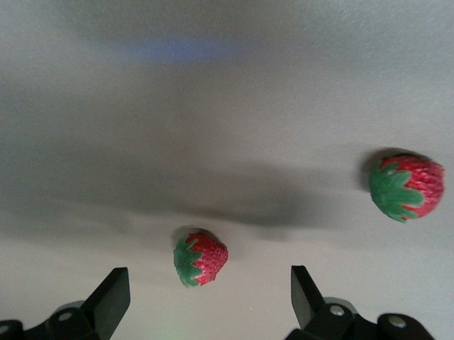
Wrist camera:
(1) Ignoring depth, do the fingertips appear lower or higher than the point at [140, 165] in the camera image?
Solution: lower
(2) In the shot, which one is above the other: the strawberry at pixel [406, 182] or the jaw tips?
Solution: the strawberry at pixel [406, 182]
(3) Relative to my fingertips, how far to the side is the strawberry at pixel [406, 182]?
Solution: 91 mm right
